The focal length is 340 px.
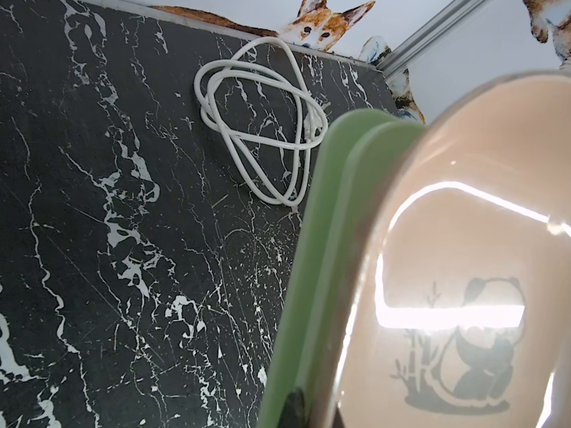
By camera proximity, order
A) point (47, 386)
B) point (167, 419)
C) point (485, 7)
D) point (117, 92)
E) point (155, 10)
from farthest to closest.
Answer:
point (485, 7) → point (155, 10) → point (117, 92) → point (167, 419) → point (47, 386)

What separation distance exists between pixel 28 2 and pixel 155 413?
0.378 m

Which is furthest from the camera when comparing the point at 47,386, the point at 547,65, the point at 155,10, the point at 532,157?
the point at 547,65

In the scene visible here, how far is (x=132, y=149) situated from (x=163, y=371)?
0.675 ft

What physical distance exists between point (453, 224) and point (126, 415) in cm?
30.1

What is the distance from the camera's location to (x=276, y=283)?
41.6cm

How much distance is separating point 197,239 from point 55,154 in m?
0.143

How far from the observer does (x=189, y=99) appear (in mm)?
425

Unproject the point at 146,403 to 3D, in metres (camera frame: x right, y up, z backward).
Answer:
(-0.117, -0.153, -0.301)

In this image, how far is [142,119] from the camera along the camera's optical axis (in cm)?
38.1

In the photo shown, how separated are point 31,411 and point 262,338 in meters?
0.199

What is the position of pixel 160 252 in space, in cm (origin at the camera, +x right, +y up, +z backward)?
(-12.1, -3.6, -34.9)

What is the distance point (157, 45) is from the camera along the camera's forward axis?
421mm

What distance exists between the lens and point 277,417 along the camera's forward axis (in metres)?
0.085

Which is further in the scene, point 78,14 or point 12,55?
point 78,14

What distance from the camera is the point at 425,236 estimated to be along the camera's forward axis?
10.7 centimetres

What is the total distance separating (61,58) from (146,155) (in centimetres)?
11.1

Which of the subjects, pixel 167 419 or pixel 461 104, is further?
pixel 167 419

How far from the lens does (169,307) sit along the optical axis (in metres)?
0.337

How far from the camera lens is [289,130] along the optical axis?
51.1 cm

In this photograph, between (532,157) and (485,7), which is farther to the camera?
(485,7)

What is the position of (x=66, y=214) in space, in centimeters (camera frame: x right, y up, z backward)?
(-18.8, -0.1, -31.2)

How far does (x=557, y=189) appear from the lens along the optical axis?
0.368 feet
